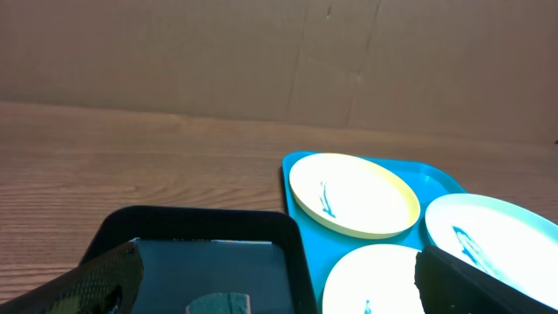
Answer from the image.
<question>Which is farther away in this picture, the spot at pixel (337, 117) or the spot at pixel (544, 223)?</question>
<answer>spot at pixel (337, 117)</answer>
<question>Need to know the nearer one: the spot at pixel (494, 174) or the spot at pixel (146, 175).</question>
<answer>spot at pixel (146, 175)</answer>
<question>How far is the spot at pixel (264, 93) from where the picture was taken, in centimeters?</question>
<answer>59.7</answer>
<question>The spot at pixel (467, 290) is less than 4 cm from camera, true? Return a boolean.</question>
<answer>false</answer>
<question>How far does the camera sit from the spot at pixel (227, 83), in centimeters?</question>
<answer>57.4</answer>
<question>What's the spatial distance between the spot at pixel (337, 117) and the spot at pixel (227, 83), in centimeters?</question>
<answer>25.9</answer>
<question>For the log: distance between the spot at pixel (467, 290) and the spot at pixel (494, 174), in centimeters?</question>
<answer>64.1</answer>
